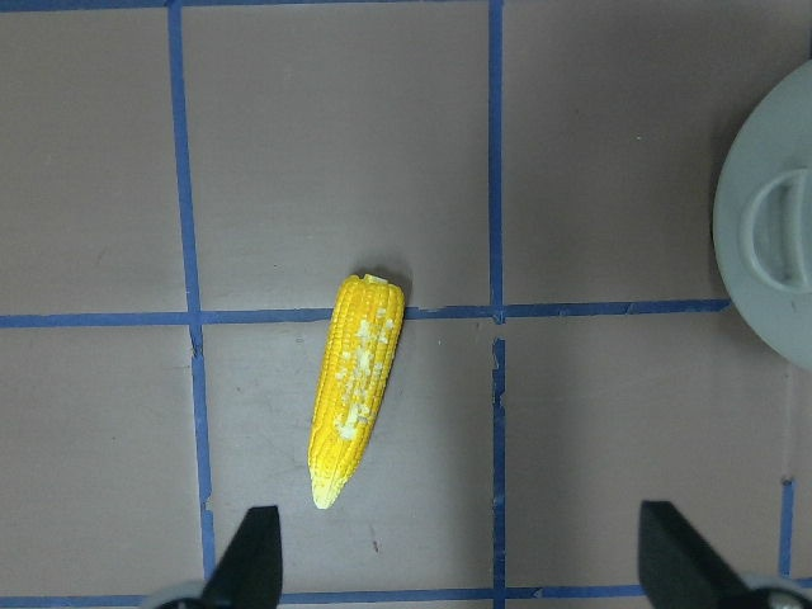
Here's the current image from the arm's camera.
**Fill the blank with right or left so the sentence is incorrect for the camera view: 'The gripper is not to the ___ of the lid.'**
left

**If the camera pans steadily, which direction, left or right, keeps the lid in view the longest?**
right

